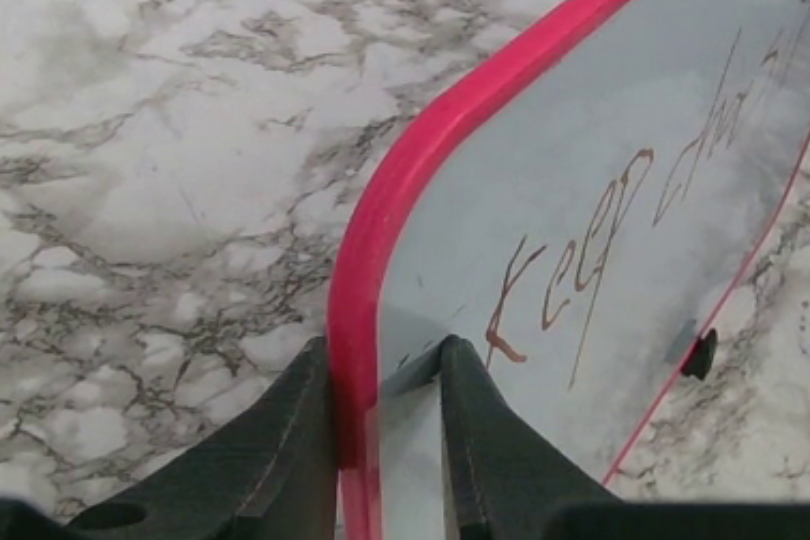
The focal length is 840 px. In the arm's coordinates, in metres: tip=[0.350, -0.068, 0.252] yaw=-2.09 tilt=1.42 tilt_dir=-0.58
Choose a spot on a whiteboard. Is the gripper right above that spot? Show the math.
Whiteboard: pixel (566, 215)
Spot straight below the gripper: (391, 358)
Error right in the image ≈ 0.036 m
Error up in the image ≈ 0.036 m
Image right, in the arm's axes = (cos(yaw), sin(yaw)) = (cos(-2.09), sin(-2.09)) = (-0.496, -0.868)
Image up, in the arm's axes = (-sin(yaw), cos(yaw)) = (0.868, -0.496)
Move = error right × image right + error up × image up = 0.036 × (-0.496, -0.868) + 0.036 × (0.868, -0.496) = (0.013, -0.049) m
Goal = tip + move = (0.350, -0.068) + (0.013, -0.049) = (0.363, -0.117) m
Length of the move = √(0.013² + (-0.049)²) = 0.051 m
Lined up (within 0.02 m)? 0.051 ≥ 0.02, so no
